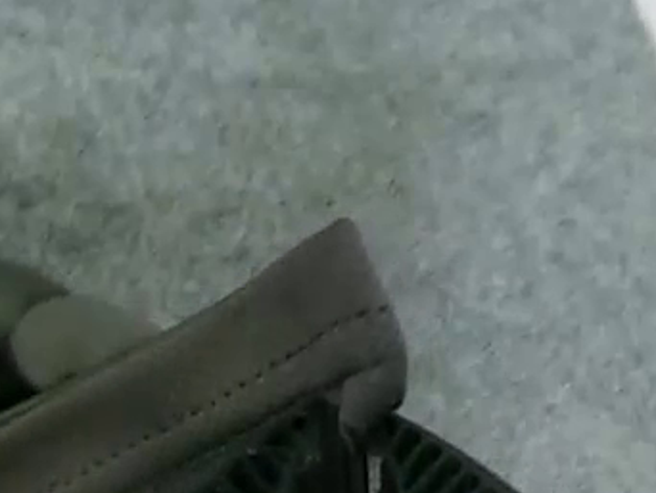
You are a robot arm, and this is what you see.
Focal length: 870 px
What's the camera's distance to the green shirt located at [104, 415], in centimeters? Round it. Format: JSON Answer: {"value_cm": 15}
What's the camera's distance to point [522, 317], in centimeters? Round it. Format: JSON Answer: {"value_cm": 28}
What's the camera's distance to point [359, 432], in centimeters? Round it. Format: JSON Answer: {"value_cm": 13}
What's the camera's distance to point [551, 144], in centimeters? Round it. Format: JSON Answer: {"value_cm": 30}
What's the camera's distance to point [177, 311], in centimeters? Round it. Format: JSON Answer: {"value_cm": 22}
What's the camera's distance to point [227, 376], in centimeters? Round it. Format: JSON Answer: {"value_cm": 14}
